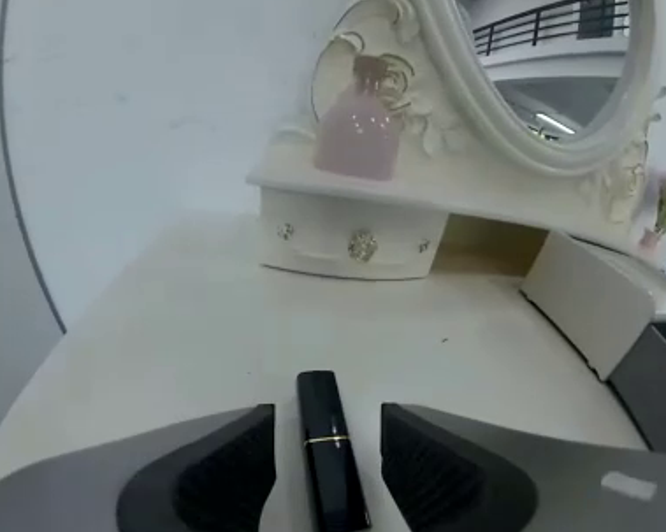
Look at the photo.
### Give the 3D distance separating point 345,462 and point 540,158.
Roughly 44.1 centimetres

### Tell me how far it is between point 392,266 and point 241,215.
Roughly 22.6 centimetres

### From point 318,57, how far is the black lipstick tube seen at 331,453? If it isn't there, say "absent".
Roughly 34.4 centimetres

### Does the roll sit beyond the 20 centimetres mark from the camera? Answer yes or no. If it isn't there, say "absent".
absent

